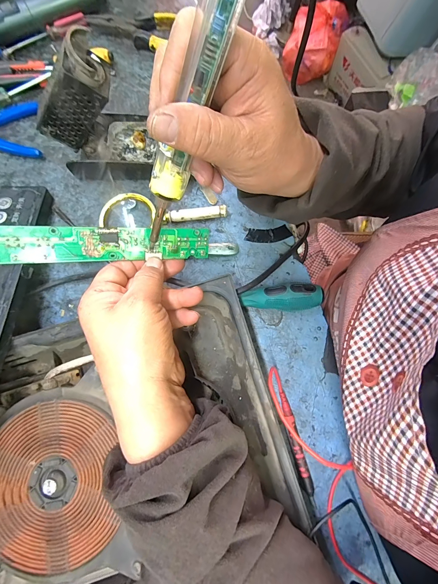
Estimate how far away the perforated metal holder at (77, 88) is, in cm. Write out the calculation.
Edge pixels: (85, 27), (44, 135)
Real size ≈ 11.0 cm
Size in the image = √((85 − 44)² + (135 − 27)²) = 116 px
Focal length ≈ 280 px
Distance from the camera = focal length × real size ÷ size in the image = 280 × 11.0 ÷ 116 = 26.6 cm
